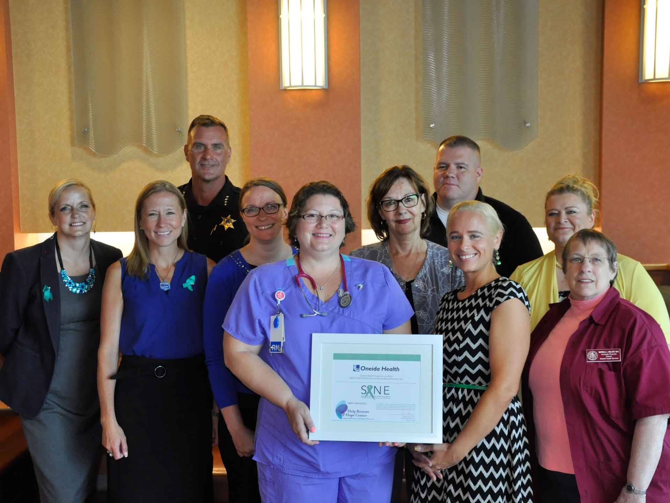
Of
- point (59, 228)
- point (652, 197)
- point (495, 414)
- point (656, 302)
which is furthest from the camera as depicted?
point (652, 197)

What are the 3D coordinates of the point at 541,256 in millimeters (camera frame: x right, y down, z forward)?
(951, 22, 2836)

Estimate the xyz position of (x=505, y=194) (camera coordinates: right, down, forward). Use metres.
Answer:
(1.39, -0.47, 5.02)

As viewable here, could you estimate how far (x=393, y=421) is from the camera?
5.85 feet

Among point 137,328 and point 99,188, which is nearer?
point 137,328

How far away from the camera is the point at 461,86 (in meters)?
4.86

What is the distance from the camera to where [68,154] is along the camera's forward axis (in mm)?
5105

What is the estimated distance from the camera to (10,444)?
3488mm

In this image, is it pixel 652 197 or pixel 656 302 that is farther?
pixel 652 197

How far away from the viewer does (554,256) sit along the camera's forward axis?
7.74 feet

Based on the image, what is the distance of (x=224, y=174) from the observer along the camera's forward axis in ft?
11.1

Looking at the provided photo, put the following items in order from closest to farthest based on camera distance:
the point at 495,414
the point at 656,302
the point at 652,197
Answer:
the point at 495,414
the point at 656,302
the point at 652,197

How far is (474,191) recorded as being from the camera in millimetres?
3135

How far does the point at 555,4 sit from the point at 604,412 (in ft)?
13.1

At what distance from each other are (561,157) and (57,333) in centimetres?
397

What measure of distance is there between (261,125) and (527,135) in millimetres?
2110

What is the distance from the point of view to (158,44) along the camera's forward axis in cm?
491

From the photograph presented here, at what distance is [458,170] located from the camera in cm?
305

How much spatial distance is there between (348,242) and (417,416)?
2917 mm

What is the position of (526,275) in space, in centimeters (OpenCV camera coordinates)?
(74, 9, 237)

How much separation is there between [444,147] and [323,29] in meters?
1.94

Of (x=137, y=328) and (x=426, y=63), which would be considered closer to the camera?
(x=137, y=328)

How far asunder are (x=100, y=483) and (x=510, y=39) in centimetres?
421
